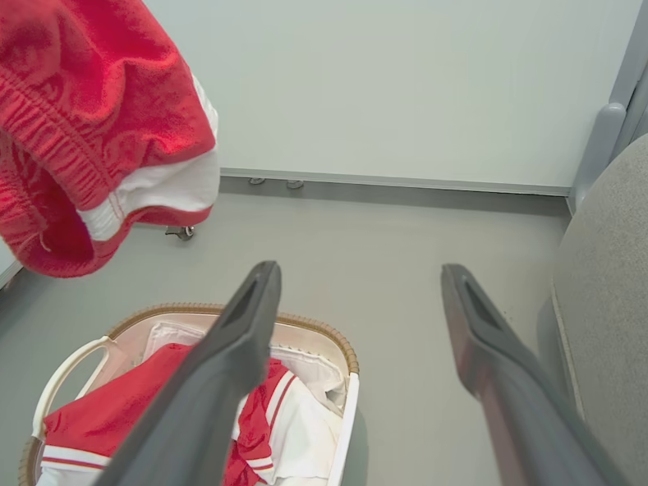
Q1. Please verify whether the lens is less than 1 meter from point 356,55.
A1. yes

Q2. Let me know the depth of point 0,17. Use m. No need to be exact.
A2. 0.13

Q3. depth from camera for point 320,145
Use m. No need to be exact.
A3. 0.77

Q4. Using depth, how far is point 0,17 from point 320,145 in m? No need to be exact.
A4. 0.65

